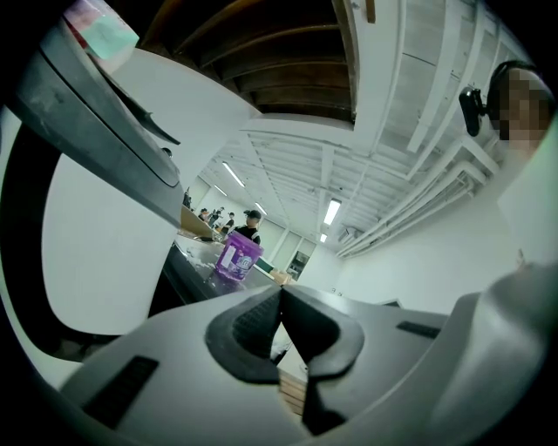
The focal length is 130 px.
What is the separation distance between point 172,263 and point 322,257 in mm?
4759

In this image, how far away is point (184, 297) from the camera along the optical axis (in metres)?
0.32

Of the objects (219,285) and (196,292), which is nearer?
(196,292)

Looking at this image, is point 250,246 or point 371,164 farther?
point 371,164

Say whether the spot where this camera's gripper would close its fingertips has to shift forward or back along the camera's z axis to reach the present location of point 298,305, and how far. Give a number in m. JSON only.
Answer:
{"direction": "back", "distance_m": 0.027}

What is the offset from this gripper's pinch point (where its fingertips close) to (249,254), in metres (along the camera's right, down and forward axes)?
(-0.123, 0.076, 0.381)

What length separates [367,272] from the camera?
8.186 feet

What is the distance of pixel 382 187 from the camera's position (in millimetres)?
1669

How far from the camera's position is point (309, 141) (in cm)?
145.9

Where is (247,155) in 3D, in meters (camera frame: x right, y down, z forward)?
(-0.759, -1.542, 2.841)

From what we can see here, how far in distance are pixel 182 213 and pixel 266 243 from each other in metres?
4.34

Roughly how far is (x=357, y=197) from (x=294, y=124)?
168.2cm

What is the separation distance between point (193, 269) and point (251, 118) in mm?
1986

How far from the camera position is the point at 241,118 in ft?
4.61

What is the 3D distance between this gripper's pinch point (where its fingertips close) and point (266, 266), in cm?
562.4

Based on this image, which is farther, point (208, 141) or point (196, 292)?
point (208, 141)

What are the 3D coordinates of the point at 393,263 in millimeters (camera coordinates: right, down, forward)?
(1850, 689, 1688)

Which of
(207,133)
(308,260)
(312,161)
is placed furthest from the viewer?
(308,260)

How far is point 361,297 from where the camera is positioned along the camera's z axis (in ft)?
7.04

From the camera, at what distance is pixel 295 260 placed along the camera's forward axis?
187.69 inches

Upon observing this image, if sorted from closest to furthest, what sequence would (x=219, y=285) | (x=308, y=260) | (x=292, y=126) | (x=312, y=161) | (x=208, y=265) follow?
1. (x=219, y=285)
2. (x=208, y=265)
3. (x=292, y=126)
4. (x=312, y=161)
5. (x=308, y=260)

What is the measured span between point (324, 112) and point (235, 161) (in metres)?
2.71

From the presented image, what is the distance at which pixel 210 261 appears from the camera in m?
0.49

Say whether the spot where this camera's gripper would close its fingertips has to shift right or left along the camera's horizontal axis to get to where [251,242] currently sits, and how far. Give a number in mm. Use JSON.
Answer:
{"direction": "left", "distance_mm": 117}

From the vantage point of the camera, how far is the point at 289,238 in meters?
5.09

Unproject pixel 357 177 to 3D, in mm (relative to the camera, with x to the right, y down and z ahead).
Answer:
(1213, -693, 1837)

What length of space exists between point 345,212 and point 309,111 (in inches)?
82.21
